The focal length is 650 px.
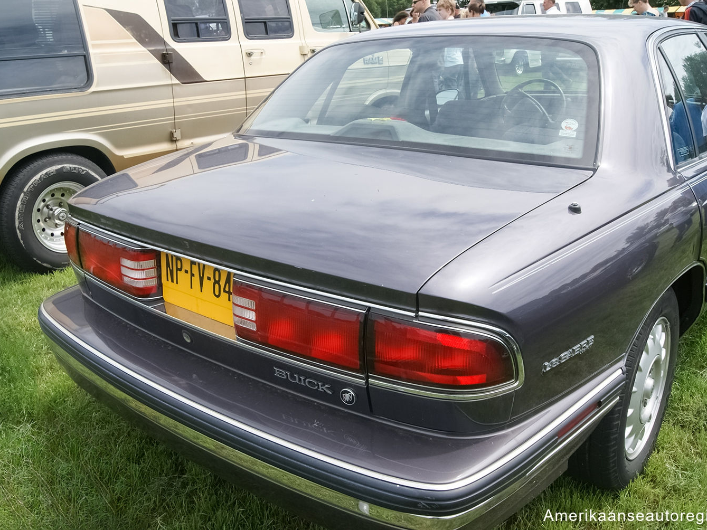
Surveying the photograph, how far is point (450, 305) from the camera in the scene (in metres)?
1.39

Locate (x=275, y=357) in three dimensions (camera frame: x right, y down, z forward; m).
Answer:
(-0.20, 0.23, 1.65)

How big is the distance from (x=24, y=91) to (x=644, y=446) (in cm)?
408

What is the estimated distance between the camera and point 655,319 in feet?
6.84

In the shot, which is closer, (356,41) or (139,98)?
(356,41)

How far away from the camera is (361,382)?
152 centimetres

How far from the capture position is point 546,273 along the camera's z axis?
1535 millimetres

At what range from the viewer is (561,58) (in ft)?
7.52

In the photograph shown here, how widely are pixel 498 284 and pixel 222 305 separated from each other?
755 mm

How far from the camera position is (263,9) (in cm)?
561

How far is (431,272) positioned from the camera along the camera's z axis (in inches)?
56.4

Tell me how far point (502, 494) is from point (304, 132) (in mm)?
1629

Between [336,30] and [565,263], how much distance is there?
533 centimetres

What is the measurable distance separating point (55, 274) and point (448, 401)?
366cm

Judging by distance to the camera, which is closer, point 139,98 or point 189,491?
point 189,491

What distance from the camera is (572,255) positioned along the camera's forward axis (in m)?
1.62

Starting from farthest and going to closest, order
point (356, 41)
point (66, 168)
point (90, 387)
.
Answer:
point (66, 168) → point (356, 41) → point (90, 387)

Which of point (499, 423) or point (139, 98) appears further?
point (139, 98)

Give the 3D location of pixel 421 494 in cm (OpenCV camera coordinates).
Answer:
(14, 49, 137)

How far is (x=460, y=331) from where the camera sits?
4.62 ft

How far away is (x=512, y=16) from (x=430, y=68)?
1.87 feet

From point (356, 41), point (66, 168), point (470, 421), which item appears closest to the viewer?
point (470, 421)

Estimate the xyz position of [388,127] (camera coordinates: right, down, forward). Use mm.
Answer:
(131, -508, 2398)
